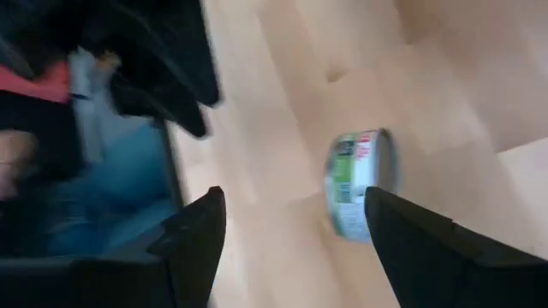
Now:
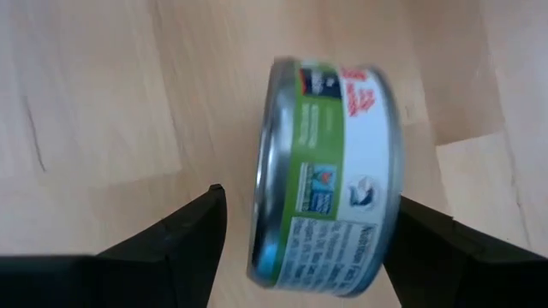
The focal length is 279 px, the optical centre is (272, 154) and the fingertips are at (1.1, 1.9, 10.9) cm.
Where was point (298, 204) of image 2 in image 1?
[338, 197]
